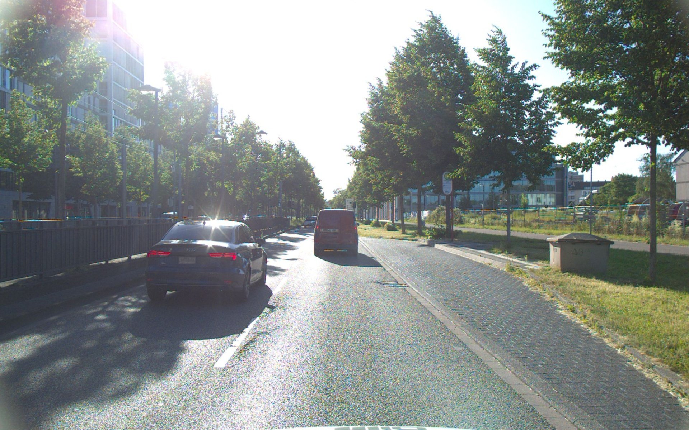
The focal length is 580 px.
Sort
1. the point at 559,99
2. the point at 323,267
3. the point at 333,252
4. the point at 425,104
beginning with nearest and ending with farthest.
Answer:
the point at 559,99 < the point at 323,267 < the point at 333,252 < the point at 425,104

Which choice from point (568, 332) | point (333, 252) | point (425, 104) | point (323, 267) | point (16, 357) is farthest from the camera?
point (425, 104)

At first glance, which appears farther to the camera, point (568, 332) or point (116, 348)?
point (568, 332)

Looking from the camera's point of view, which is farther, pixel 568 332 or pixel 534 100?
pixel 534 100

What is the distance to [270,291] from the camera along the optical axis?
1184 cm

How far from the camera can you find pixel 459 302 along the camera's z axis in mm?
10253

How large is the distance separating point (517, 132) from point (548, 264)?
6.24m

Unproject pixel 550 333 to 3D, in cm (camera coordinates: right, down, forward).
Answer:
(258, 150, 745)

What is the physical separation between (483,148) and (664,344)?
17.0 meters

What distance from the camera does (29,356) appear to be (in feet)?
20.3

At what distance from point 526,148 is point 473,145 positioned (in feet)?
6.17

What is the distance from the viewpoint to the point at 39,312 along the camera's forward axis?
26.9 feet

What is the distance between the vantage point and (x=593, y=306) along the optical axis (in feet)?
28.5

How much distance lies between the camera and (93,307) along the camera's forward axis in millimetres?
9362

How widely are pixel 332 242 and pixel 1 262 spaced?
555 inches

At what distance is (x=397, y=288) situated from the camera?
12.8 meters

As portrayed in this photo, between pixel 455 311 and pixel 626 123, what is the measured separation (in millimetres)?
5821

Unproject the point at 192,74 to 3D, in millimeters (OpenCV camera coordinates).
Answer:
(-5747, -4777, 21163)

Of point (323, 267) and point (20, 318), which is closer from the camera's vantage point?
point (20, 318)

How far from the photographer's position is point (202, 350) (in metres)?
6.57

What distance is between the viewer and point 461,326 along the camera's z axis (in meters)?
8.25

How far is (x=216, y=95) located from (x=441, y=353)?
1784 centimetres

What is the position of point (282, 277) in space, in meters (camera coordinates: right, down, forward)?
(-1.72, 1.59, 14.65)
